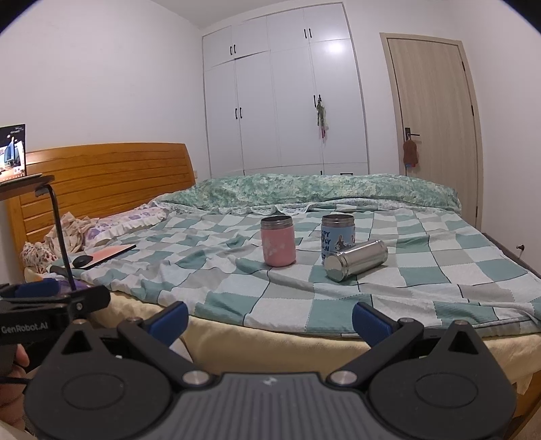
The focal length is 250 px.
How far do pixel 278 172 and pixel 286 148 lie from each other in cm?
25.2

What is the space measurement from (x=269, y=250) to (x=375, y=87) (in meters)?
2.090

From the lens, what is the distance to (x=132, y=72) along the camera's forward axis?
4.805ft

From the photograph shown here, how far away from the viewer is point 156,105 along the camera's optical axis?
1802 mm

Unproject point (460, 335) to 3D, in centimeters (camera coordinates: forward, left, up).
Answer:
(6.9, -6.8, -3.4)

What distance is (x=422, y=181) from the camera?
112.8 centimetres

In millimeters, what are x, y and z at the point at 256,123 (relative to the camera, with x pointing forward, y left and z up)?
(2306, 160, 1186)

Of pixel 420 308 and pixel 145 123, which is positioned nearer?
pixel 420 308

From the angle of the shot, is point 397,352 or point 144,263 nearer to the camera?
point 397,352

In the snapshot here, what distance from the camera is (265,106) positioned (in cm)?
221.5

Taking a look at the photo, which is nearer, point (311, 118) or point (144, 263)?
point (144, 263)

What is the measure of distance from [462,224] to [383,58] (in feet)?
6.308

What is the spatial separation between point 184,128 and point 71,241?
1.725 meters

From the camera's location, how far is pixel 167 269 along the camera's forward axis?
56.4cm

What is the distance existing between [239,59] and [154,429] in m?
2.892

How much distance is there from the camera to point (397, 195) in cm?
105.5

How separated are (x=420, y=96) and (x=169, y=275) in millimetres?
2372

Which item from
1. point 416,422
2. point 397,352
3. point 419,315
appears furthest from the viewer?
point 419,315

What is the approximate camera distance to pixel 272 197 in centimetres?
132.5

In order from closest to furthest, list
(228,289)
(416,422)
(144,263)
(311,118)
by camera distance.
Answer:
(416,422) → (228,289) → (144,263) → (311,118)

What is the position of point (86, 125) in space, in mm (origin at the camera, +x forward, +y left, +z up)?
(1221, 1260, 801)

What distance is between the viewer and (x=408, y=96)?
1.725 m

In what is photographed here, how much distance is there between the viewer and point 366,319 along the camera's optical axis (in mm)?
113
